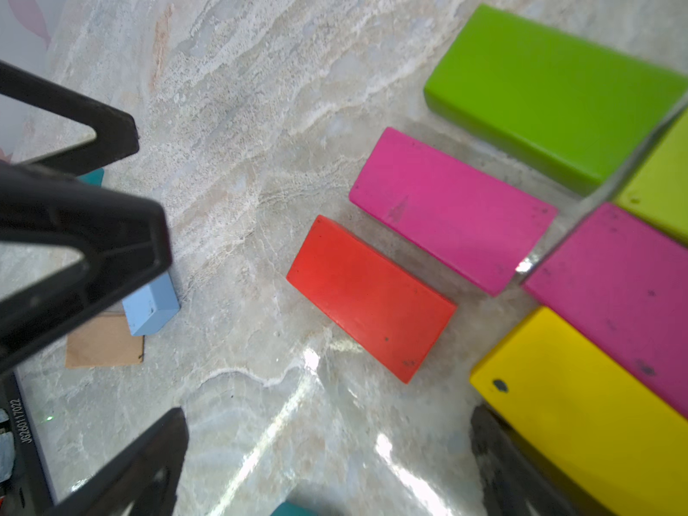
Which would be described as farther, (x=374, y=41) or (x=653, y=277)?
(x=374, y=41)

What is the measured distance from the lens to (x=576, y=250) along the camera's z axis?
81 millimetres

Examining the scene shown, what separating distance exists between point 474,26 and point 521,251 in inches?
2.83

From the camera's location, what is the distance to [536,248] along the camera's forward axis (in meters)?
0.097

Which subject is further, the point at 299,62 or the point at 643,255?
the point at 299,62

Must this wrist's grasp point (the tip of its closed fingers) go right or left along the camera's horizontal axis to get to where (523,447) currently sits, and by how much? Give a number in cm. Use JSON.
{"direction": "right", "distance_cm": 4.9}

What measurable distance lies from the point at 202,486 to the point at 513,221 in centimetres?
18.6

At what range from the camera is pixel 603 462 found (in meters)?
0.076

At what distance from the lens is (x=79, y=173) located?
11.7cm

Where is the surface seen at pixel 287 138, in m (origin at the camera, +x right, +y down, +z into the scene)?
(-0.029, -0.057, 0.146)

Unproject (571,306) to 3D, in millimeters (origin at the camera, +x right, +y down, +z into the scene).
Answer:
(62, 12, 81)

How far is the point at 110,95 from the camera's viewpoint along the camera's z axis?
225mm

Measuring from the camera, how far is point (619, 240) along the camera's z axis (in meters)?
0.078

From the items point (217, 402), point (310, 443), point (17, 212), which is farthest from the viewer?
point (217, 402)

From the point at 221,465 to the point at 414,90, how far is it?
0.621ft

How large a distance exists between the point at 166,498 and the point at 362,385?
0.071 m

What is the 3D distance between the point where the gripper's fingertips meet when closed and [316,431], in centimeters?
3.8

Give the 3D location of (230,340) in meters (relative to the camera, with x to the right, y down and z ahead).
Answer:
(-0.060, 0.041, 0.150)

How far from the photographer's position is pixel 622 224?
78 mm

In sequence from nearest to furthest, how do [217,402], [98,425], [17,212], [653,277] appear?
[17,212], [653,277], [217,402], [98,425]

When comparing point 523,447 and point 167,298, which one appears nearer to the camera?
point 523,447

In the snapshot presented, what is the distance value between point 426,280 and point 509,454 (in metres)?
0.054

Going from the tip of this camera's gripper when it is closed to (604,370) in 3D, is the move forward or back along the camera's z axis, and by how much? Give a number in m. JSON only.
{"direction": "back", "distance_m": 0.018}

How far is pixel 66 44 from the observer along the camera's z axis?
272 mm

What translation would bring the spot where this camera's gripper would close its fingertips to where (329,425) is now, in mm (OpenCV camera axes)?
(-4, 16, 28)

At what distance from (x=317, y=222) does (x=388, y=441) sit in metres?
0.085

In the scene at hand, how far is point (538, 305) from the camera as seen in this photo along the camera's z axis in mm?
96
